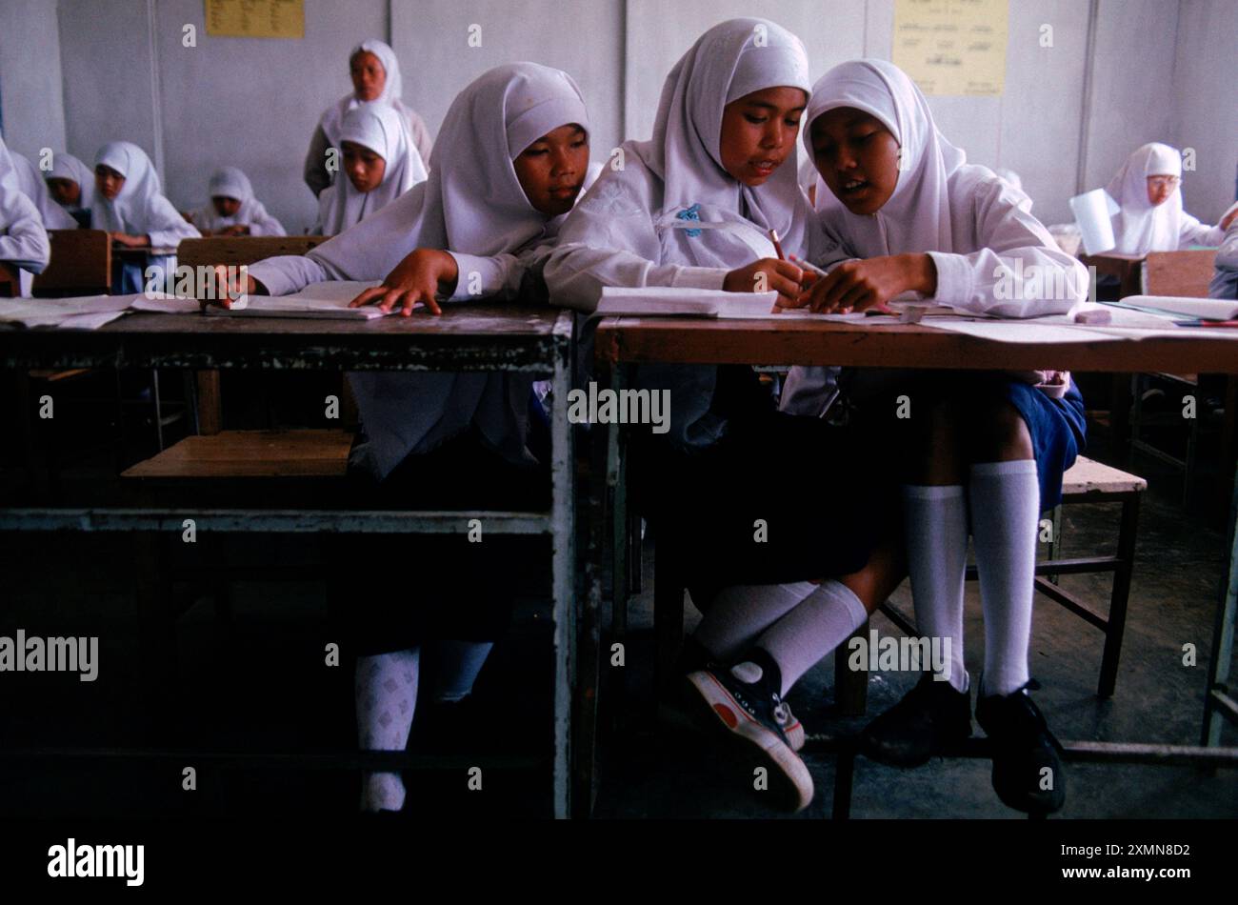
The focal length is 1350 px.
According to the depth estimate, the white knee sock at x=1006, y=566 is 1.86m from the camera.
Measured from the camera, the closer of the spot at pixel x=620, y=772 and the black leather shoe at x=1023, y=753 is the black leather shoe at x=1023, y=753.
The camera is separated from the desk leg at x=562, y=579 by 1.72m.
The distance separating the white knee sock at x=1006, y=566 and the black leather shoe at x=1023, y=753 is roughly 0.25m.
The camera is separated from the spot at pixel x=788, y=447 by 2.02m.
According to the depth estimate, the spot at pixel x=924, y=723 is 1.87m from the camera.
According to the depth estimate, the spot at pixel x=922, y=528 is 1.91m from the camera.
